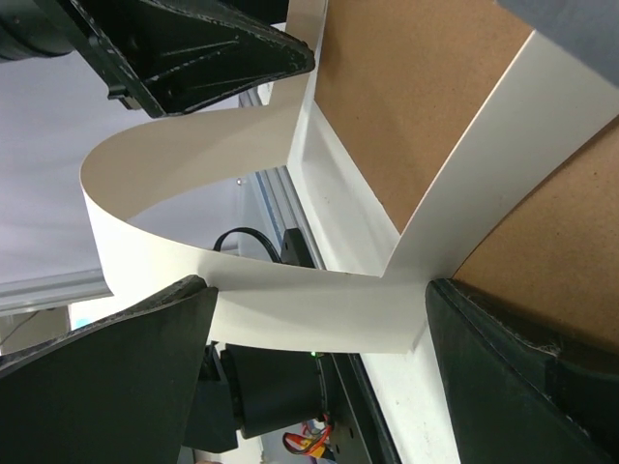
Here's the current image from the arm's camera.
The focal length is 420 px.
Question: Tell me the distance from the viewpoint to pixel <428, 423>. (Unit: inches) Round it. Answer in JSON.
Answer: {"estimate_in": 7}

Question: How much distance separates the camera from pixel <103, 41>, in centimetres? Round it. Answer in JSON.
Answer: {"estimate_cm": 18}

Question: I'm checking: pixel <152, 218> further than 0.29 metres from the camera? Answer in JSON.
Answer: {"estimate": true}

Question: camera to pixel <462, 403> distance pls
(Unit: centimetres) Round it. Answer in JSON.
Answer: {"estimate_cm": 11}

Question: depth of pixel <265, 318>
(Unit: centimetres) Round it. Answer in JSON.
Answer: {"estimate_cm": 15}

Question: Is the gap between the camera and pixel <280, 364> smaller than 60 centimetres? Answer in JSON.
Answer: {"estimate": true}

